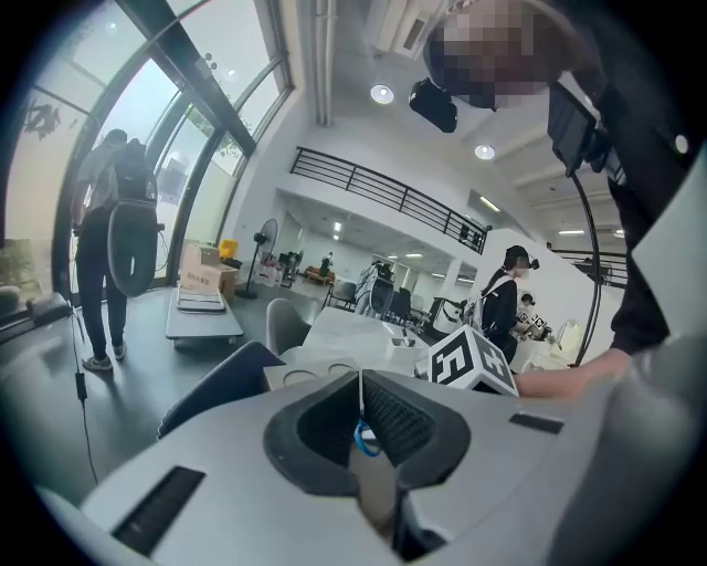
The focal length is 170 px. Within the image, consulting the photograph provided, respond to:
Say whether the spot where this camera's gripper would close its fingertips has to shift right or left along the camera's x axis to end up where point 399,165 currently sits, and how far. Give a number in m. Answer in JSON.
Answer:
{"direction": "right", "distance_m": 1.150}

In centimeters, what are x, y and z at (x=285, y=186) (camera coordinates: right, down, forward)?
(-161.9, -228.3, 338.4)

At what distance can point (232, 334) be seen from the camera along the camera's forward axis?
46.61 inches

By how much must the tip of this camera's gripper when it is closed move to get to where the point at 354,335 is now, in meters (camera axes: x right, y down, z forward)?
(-0.014, 0.190, 0.664)

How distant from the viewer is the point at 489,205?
4.479 meters

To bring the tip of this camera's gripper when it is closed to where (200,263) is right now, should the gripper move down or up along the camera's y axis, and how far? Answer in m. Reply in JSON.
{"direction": "up", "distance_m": 0.320}

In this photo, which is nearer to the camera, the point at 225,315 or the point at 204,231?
the point at 225,315

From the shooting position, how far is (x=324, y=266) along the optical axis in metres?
7.086

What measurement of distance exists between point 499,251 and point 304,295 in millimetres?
5246

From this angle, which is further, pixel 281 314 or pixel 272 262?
pixel 272 262

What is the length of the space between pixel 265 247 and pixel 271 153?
190.4 centimetres

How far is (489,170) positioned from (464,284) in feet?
13.624

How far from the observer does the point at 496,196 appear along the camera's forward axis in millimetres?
4122

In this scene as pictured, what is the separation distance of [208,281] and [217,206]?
134.8cm

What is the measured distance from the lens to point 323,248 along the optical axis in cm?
715.5

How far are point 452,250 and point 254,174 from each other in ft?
16.094

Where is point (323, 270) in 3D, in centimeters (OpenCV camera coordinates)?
(-139.5, -61.4, 712.0)

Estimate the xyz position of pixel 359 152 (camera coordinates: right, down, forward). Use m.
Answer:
(0.108, -3.416, 3.636)

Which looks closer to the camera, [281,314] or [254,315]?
[281,314]

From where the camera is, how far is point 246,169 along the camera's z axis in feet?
7.660

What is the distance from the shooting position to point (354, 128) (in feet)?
11.526

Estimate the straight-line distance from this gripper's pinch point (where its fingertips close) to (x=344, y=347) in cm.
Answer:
55.6

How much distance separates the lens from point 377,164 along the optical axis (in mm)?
3721

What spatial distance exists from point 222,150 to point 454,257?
5.516 metres

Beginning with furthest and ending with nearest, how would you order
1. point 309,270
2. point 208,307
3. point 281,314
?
point 309,270 > point 208,307 > point 281,314

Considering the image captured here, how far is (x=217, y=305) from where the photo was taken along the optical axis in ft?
4.724

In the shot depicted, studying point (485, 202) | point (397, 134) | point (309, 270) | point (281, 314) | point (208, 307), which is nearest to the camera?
point (281, 314)
